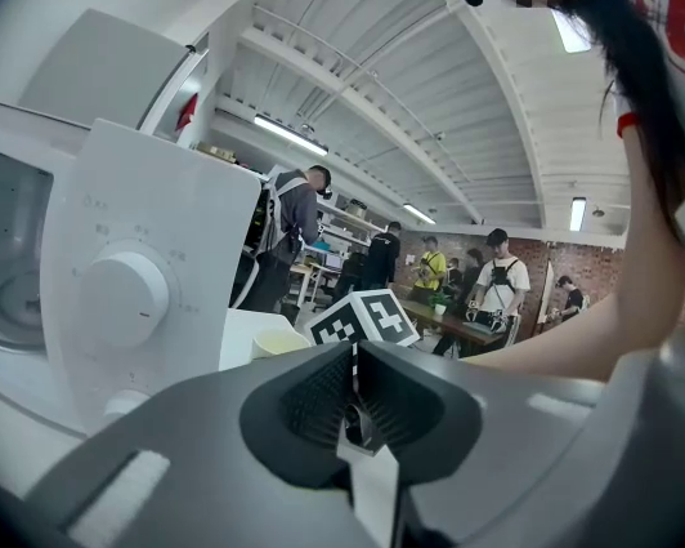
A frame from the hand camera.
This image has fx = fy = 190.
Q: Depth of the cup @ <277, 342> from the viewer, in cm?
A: 29.8cm
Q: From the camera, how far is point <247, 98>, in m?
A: 2.085m
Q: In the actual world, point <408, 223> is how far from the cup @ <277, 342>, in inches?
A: 176.3in
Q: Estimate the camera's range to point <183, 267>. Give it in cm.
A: 8.3cm
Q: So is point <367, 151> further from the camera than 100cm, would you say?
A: Yes
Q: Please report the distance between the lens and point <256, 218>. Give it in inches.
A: 42.7in
